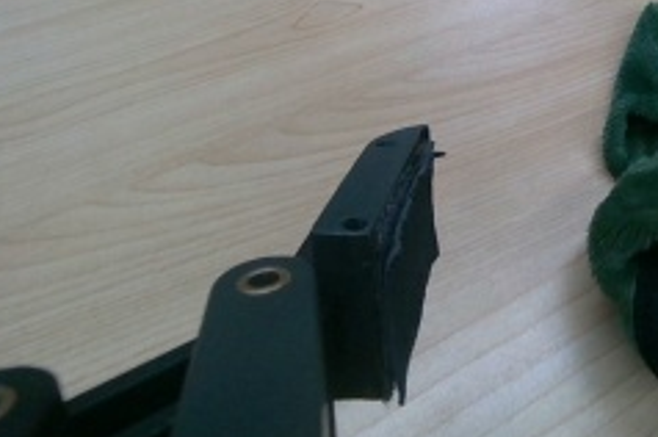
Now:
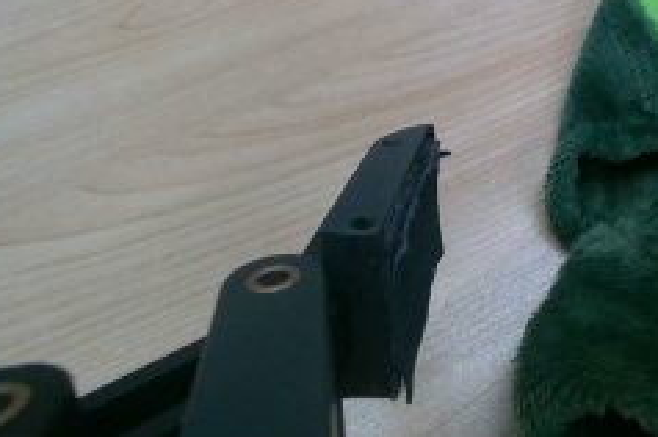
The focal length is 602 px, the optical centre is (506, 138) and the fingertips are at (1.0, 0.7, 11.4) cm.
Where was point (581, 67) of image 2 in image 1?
[627, 59]
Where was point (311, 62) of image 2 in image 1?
[429, 53]
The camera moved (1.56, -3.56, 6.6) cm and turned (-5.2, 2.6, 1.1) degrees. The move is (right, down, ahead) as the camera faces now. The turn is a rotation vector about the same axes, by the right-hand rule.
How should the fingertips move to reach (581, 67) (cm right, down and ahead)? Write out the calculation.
In image 1: (627, 59)
Lens distortion: small
Without the rotation = (627, 59) rotated by (5.2, -2.6, -1.1) degrees = (598, 1)
Disparity in y = 1 - 67 = -66 px
Pixels from centre = 1 - 138 = -137 px
Depth = (focal length * move down - pixels from centre * move ahead) / disparity = (602 * (-3.56) - (-137) * 6.6) / (-66) = (-2143.12 - (-904.2)) / (-66) = -1238.92 / (-66) = 18.8 cm
Right of the camera = (x - centre x) * depth / focal length = (581 - 506) * 18.8 / 602 = 2.3 cm
Down from the camera = (y - centre y) * depth / focal length = (67 - 138) * 18.8 / 602 = -2.2 cm
Offset = (right, down, depth) - fingertips = (2.3, -2.2, 18.8) - (1.0, 0.7, 11.4) = (1.3, -2.9, 7.4) cm
Is that point where the fingertips would close? no
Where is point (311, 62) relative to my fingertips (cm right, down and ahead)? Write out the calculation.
In image 1: (429, 53)
Lens distortion: small
Without the rotation = (429, 53) rotated by (5.2, -2.6, -1.1) degrees = (397, -3)
Disparity in x = 397 - 311 = 86 px
Pixels from centre = 397 - 506 = -109 px
Depth = (focal length * move right - pixels from centre * move ahead) / disparity = (602 * 1.56 - (-109) * 6.6) / 86 = (939.12 - (-719.4)) / 86 = 1658.52 / 86 = 19.3 cm
Right of the camera = (x - centre x) * depth / focal length = (311 - 506) * 19.3 / 602 = -6.3 cm
Down from the camera = (y - centre y) * depth / focal length = (62 - 138) * 19.3 / 602 = -2.4 cm
Offset = (right, down, depth) - fingertips = (-6.3, -2.4, 19.3) - (1.0, 0.7, 11.4) = (-7.3, -3.1, 7.9) cm
Is that point where the fingertips would close? no
